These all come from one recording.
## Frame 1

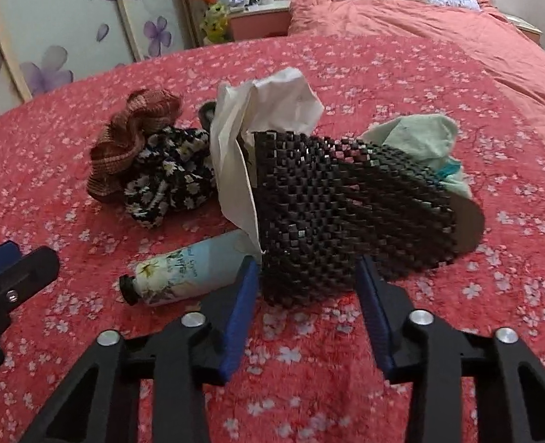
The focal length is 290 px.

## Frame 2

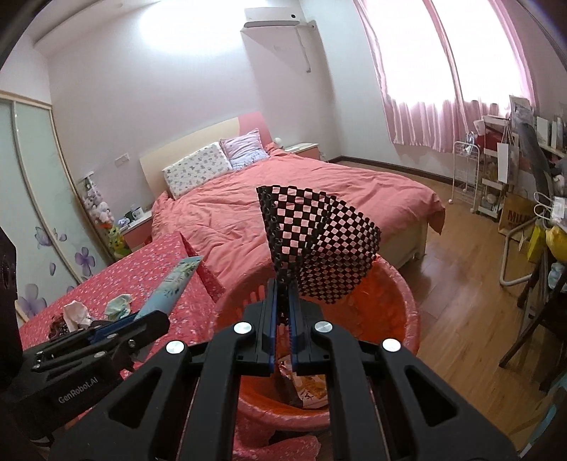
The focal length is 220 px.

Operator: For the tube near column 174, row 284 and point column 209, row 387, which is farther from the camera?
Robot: the tube near column 174, row 284
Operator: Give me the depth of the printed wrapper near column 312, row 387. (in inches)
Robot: approx. 12.9 in
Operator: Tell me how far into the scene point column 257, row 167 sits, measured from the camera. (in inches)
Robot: approx. 76.9 in
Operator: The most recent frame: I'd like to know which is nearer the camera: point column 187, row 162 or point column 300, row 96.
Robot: point column 187, row 162
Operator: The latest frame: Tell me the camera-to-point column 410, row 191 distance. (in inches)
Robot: approx. 35.3 in
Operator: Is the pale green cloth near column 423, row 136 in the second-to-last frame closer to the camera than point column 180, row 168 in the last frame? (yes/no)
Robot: yes
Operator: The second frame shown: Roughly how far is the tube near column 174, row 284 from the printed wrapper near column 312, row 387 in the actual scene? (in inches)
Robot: approx. 13.1 in
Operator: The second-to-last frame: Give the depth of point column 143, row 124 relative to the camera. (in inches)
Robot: approx. 6.4 in
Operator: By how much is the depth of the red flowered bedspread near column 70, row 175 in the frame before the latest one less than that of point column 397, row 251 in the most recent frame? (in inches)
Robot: 28.6 in
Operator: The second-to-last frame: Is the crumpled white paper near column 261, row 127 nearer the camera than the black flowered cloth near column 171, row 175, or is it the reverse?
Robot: the crumpled white paper
